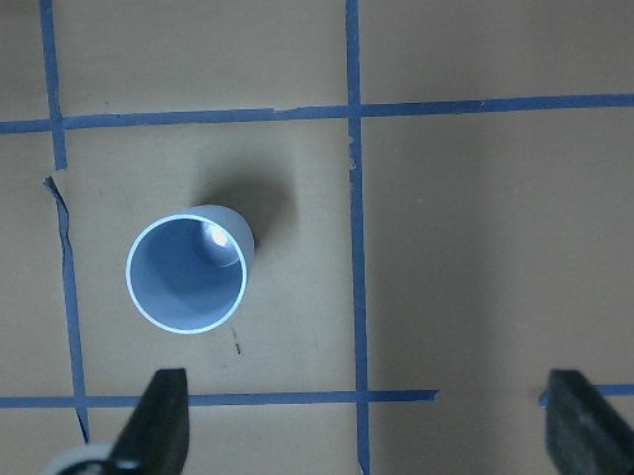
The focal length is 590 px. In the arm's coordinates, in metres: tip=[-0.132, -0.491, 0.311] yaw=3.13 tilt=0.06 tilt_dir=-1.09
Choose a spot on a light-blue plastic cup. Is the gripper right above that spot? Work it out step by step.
Light-blue plastic cup: at (191, 259)
Going straight down, the gripper lands at: (346, 217)
Gap right in the picture ≈ -0.127 m
Gap up in the picture ≈ -0.031 m
Picture right, in the arm's axes = (cos(yaw), sin(yaw)) = (cos(3.13), sin(3.13)) = (-1.000, 0.012)
Picture up, in the arm's axes = (-sin(yaw), cos(yaw)) = (-0.012, -1.000)
Move = gap right · picture right + gap up · picture up = -0.127 · (-1.000, 0.012) + (-0.031) · (-0.012, -1.000) = (0.127, 0.029) m
Target = tip + move = (-0.132, -0.491) + (0.127, 0.029) = (-0.005, -0.462) m
Distance to move = √(0.127² + 0.029²) = 0.130 m
Lined up (within 0.02 m)? 0.130 ≥ 0.02, so no
